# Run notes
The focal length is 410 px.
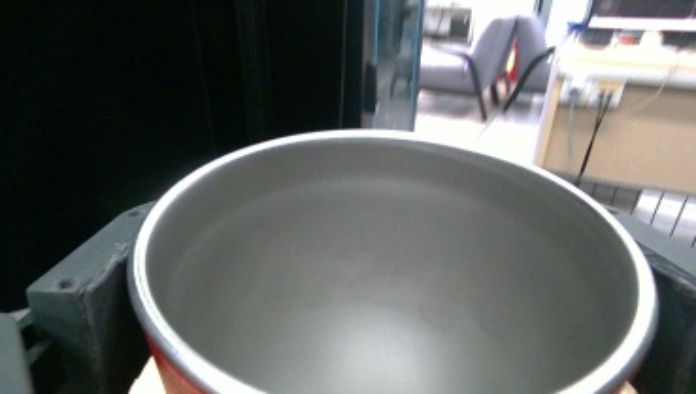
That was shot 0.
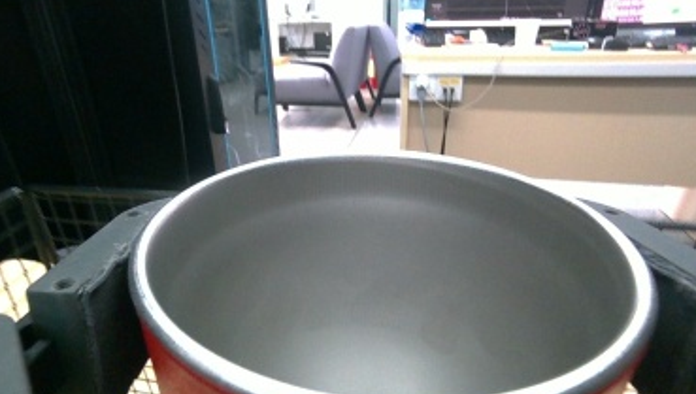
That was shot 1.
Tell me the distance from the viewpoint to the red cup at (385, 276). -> roughly 0.13m
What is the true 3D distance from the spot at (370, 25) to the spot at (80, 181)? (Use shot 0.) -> roughly 1.02m
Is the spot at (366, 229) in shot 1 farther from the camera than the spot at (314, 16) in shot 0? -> no
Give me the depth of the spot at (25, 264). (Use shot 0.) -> roughly 0.96m
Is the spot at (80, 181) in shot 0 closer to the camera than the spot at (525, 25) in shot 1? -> yes
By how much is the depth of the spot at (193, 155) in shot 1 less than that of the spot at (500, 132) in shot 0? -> 1.68m
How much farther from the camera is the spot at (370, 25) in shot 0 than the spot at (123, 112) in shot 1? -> 0.19m
